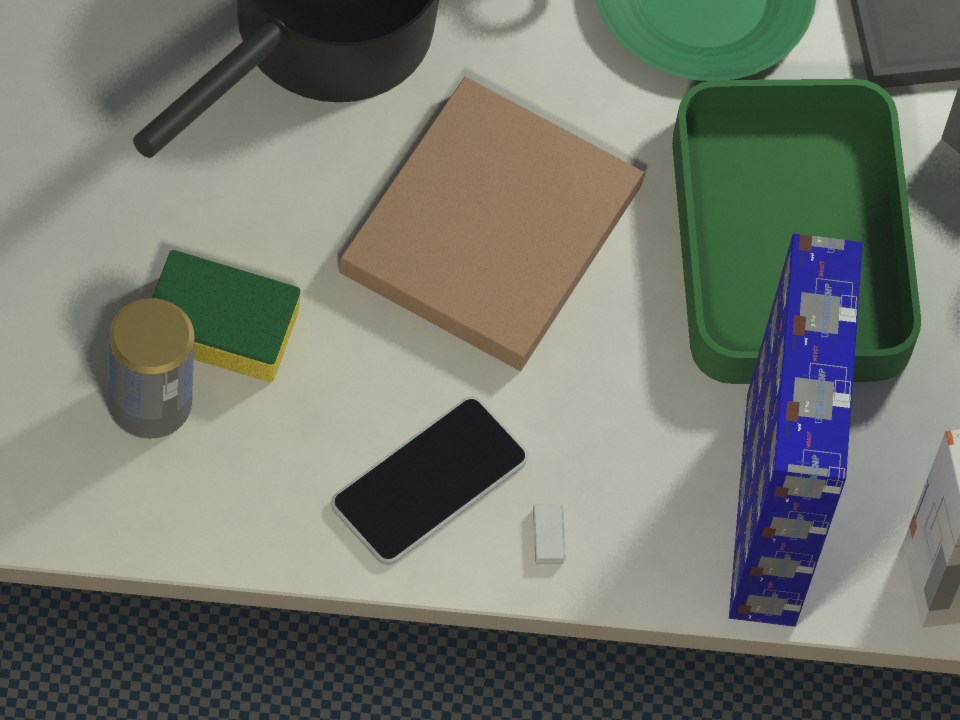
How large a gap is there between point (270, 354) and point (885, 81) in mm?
586

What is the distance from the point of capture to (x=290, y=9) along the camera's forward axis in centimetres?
369.5

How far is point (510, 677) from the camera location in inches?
162.88

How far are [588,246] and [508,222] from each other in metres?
0.068

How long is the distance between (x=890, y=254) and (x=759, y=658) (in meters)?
0.651

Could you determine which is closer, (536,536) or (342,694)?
(536,536)

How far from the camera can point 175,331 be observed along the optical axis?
11.214 feet

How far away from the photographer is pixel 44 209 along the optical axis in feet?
11.801

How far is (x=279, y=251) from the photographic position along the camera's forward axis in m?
3.595

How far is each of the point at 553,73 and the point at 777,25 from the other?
19.5 centimetres

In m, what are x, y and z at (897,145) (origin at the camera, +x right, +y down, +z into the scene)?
(0.343, -0.176, 3.630)

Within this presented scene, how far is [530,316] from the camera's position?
355.6 cm

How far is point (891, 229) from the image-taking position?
364.3 centimetres

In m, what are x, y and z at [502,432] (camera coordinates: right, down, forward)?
(0.018, 0.058, 3.526)

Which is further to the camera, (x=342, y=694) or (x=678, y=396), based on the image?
(x=342, y=694)

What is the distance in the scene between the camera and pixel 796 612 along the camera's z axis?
3452 mm

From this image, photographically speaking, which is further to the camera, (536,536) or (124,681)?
(124,681)
